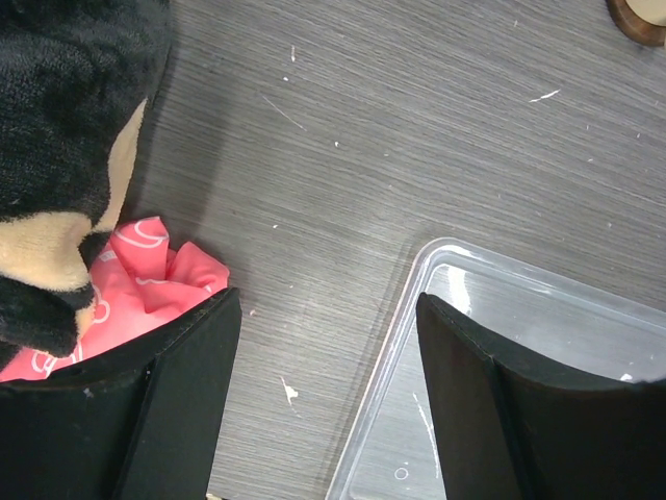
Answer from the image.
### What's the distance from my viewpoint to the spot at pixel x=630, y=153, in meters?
0.313

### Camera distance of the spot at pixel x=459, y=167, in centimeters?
30.1

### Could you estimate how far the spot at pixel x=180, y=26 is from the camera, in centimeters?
26.9

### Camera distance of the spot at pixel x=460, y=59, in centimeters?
29.0

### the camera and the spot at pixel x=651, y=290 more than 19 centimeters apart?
yep

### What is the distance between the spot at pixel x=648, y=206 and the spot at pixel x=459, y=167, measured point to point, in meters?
0.161

